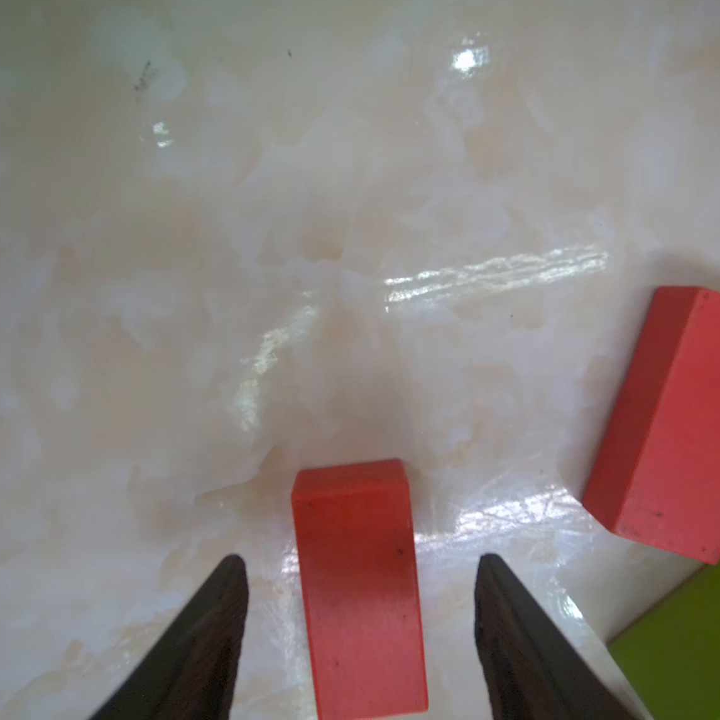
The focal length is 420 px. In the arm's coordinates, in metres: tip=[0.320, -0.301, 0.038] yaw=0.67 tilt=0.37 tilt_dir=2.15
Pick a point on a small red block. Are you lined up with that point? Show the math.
Small red block: pixel (357, 587)
Spot straight below the gripper: (364, 547)
Error right in the picture ~ -0.002 m
Error up in the picture ~ -0.010 m
Picture right, in the arm's axes = (cos(yaw), sin(yaw)) = (cos(0.67), sin(0.67)) = (0.784, 0.621)
Picture up, in the arm's axes = (-sin(yaw), cos(yaw)) = (-0.621, 0.784)
Move = error right * picture right + error up * picture up = -0.002 * (0.784, 0.621) + (-0.010) * (-0.621, 0.784) = (0.005, -0.009) m
Target = tip + move = (0.320, -0.301) + (0.005, -0.009) = (0.325, -0.310) m
Distance to move = sqrt(0.005**2 + (-0.009)**2) = 0.010 m
Lined up (within 0.02 m)? 0.010 < 0.02, so yes
